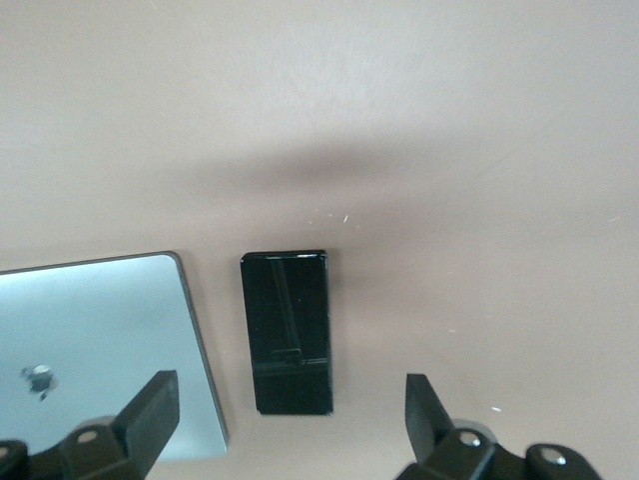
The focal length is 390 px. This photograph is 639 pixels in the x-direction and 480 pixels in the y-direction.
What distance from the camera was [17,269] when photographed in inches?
13.08

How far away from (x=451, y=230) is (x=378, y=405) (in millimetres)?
180

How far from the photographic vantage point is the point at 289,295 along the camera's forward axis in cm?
32.4

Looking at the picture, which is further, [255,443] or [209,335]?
[255,443]

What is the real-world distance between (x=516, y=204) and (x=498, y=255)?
4.4 cm

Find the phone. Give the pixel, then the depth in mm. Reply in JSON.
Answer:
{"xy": [288, 330], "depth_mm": 334}

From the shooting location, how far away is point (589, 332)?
0.34 m

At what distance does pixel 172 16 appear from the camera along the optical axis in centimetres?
27.1

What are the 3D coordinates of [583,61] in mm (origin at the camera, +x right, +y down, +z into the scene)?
(187, -128, 273)

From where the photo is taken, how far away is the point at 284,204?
31.0 centimetres

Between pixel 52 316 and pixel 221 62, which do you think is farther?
pixel 52 316

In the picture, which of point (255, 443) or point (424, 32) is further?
point (255, 443)

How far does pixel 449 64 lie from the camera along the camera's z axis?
276mm

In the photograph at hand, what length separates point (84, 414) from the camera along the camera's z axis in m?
0.37

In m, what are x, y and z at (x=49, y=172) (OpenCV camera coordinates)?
(-0.218, -0.055, 0.306)

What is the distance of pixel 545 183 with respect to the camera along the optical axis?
0.983 ft

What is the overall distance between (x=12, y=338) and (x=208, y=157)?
0.807 ft

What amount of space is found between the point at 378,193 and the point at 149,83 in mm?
191
